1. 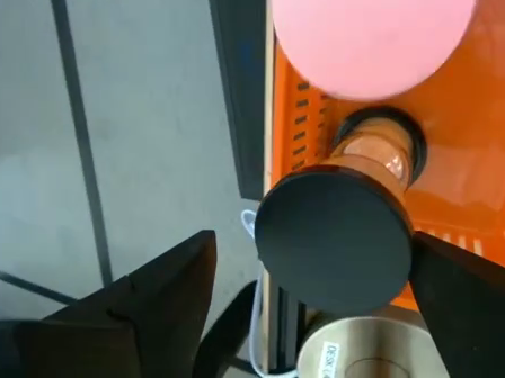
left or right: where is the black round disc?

Right

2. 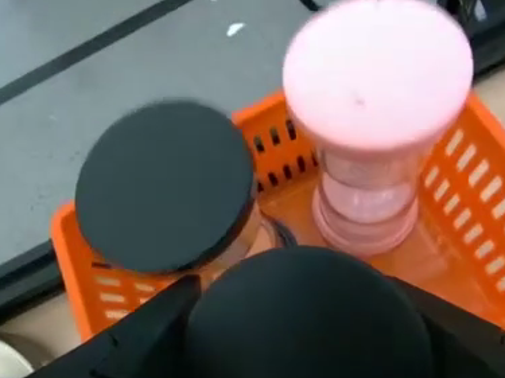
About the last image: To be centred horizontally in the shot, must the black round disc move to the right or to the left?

Right

